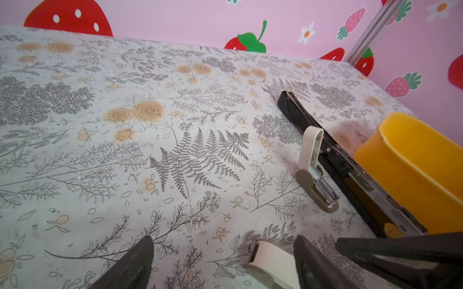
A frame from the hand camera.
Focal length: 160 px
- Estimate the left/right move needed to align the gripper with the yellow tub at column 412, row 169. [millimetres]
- right: 243 millimetres
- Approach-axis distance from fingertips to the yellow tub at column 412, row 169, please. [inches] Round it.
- 4 inches
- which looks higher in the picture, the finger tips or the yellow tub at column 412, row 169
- the yellow tub at column 412, row 169
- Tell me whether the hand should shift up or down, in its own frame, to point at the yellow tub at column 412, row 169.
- down
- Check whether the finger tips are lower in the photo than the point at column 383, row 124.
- yes
